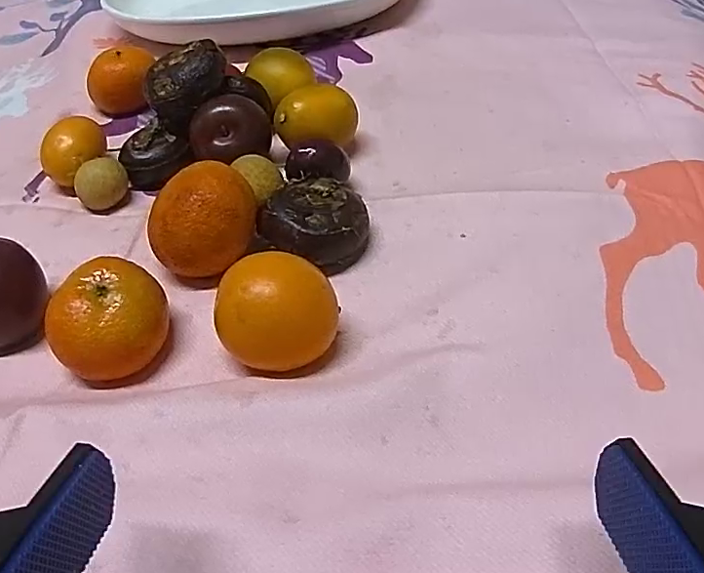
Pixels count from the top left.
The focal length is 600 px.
Question: Which object has the greater depth, the spot at pixel (120, 326) or the spot at pixel (413, 305)?
A) the spot at pixel (120, 326)
B) the spot at pixel (413, 305)
Answer: B

Question: is the spot at pixel (654, 225) further away than 19 inches from cam
A) No
B) Yes
Answer: A

Question: Which lies at a shorter distance from the camera: the spot at pixel (238, 465) or the spot at pixel (25, 361)?
A) the spot at pixel (238, 465)
B) the spot at pixel (25, 361)
Answer: A

Question: Figure out the depth difference between the spot at pixel (561, 289) and the closer spot at pixel (376, 527)
A) 2.6 inches
B) 4.7 inches
Answer: A

Question: Can you estimate how far the spot at pixel (561, 289) is from the spot at pixel (376, 527)?
A) 7.6 inches
B) 2.6 inches
C) 4.5 inches
Answer: C

